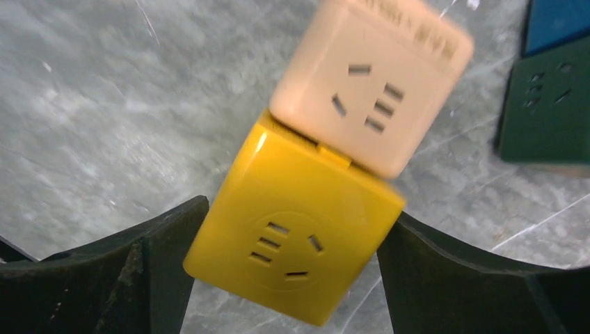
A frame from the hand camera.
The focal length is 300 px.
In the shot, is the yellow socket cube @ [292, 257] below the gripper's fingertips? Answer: Yes
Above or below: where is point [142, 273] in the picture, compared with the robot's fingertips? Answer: Below
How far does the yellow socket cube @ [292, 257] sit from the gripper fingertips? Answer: ~4.8 cm
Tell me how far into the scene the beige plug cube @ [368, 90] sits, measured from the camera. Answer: ~10.2 cm
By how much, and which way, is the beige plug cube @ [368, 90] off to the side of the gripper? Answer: Right 2.9 cm
